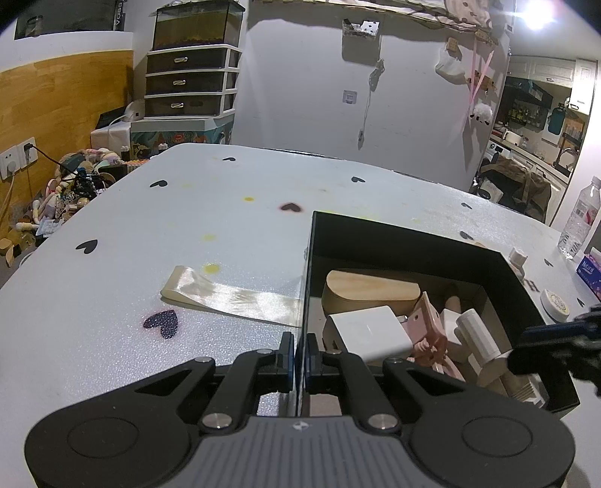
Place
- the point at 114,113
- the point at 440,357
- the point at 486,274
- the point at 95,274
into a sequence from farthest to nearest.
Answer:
the point at 114,113
the point at 486,274
the point at 95,274
the point at 440,357

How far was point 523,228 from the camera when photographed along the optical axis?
1.683 ft

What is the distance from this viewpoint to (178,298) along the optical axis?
21.7 cm

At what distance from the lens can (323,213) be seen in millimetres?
225

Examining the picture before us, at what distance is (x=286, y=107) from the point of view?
40.28 inches

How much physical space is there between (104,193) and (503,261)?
0.540m

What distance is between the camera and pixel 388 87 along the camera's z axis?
913mm

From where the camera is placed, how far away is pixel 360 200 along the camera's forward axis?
43.2cm

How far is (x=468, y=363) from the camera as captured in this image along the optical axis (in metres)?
0.201

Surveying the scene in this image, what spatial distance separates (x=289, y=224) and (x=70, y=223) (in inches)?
11.98

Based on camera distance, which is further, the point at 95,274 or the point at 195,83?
the point at 195,83

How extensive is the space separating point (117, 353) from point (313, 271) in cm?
17.8

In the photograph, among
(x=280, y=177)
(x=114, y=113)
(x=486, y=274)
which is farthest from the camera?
(x=114, y=113)

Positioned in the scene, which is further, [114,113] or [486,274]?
[114,113]

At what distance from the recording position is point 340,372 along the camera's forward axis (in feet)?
0.299

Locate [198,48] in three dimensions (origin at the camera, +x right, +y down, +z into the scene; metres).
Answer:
(-0.352, -0.781, 0.690)

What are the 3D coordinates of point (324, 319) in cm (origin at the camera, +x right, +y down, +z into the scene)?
(2.0, 3.7, 22.7)

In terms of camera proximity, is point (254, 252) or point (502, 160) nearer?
point (254, 252)

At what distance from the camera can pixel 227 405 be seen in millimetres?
62

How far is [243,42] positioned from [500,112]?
3.201m

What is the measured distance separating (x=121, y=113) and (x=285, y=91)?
73.0 centimetres

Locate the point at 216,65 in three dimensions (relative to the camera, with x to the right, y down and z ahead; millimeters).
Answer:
(-290, -723, 743)

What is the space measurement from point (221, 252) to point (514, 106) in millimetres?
3859
